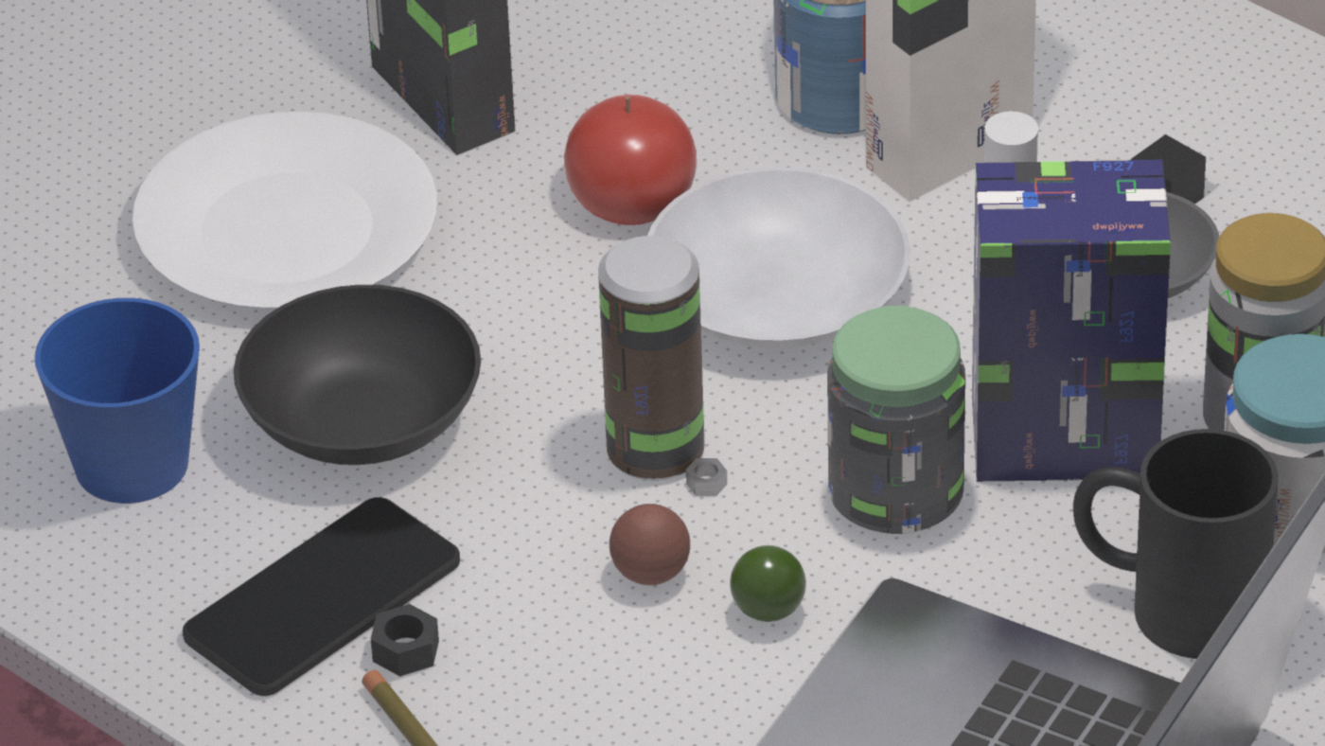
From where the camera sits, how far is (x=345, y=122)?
3.00m

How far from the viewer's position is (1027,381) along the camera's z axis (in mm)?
2735

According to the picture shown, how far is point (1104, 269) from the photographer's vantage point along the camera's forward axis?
268.2 cm

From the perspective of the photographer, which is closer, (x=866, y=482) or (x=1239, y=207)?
(x=866, y=482)

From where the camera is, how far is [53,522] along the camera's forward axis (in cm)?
278.0

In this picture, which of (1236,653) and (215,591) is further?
(215,591)

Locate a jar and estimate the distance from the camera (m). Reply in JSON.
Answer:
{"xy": [896, 420], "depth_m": 2.693}

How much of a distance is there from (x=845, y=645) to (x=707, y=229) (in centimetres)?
33.8

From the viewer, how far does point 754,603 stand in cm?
268.6

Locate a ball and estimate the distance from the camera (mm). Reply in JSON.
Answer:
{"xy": [649, 544], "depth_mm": 2702}

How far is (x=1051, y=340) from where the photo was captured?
2715 millimetres

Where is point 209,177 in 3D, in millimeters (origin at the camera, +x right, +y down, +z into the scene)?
(-259, -112, 2978)

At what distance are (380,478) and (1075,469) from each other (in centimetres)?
37.3

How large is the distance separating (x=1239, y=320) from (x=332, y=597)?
0.50 meters

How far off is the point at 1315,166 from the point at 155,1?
2.297 ft

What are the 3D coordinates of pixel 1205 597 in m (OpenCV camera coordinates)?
(0.277, 0.115, 2.650)

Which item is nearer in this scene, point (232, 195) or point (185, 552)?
point (185, 552)

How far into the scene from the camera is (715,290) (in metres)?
2.90

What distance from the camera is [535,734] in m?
2.65
